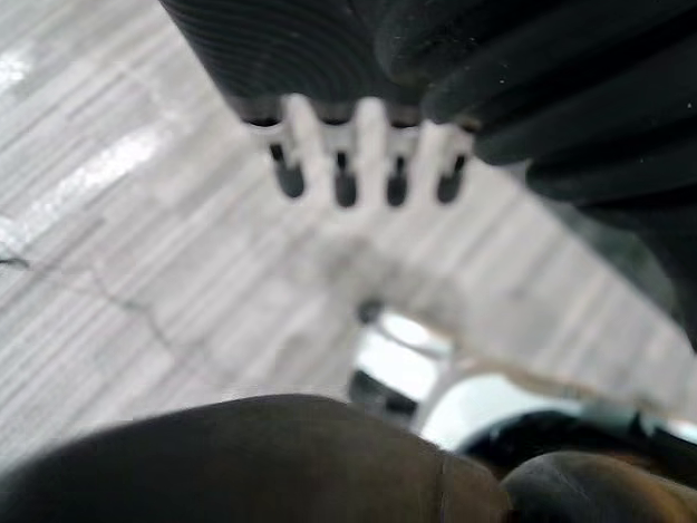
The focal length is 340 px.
### How far apart are the spot at 154,301 and the spot at 387,427 in real space, point to point? [centimetres]
around 54.6cm

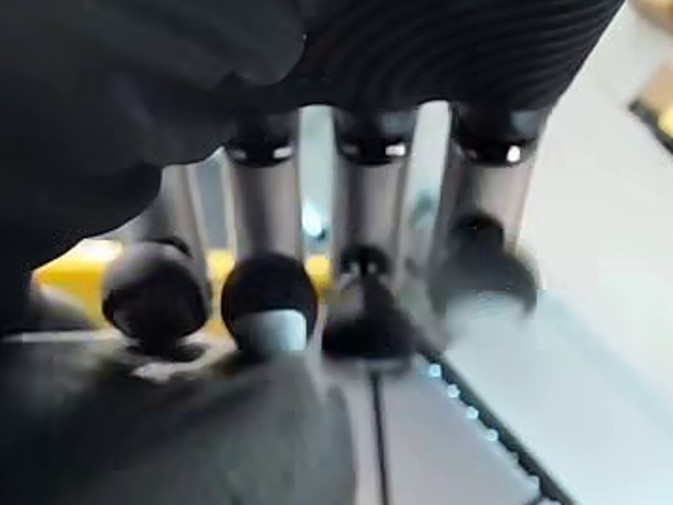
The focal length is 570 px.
### How far apart are the spot at 530,84 and the spot at 146,413 in real space, point to point? [centimetres]
around 7.1cm

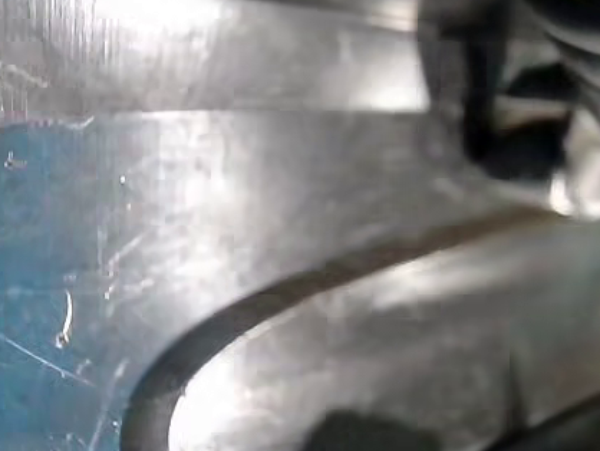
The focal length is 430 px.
### How far apart are the spot at 345,7 and the spot at 272,32 in real space, point to point? [centimetres]
around 1.6cm

